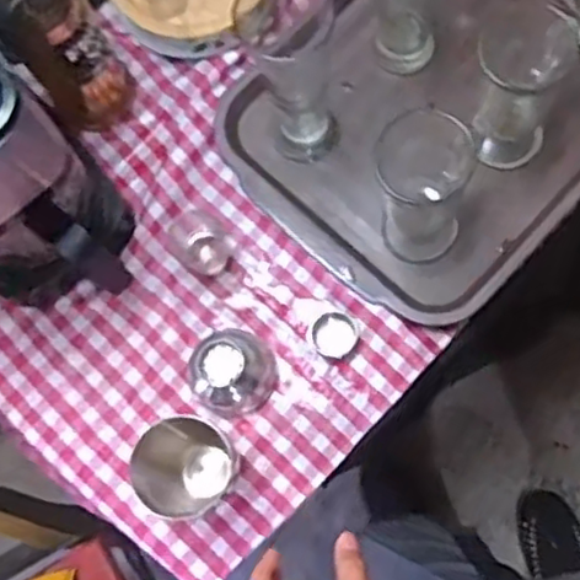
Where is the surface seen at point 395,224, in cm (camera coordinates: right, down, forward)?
(9.6, -5.8, 70.5)

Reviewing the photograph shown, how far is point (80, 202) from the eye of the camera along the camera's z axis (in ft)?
2.296

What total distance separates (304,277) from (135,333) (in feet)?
0.508

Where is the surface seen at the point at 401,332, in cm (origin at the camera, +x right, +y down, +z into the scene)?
(9.7, 3.7, 67.5)

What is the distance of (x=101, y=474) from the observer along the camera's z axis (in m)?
0.680

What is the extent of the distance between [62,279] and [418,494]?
763 mm

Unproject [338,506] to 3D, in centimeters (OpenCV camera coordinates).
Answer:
(8.5, 37.1, 132.6)

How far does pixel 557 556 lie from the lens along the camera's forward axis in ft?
3.869

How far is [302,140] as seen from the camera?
72.4 cm

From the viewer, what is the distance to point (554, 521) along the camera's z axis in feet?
4.001

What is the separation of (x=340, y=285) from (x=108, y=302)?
0.667ft

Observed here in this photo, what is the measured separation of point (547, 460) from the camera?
4.191 feet

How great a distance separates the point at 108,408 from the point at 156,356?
59 mm

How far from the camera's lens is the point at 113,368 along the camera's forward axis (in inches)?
27.67

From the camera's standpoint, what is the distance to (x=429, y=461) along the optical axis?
1.287 m

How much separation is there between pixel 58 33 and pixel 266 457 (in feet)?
1.215

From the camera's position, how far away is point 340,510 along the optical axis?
1.323 metres
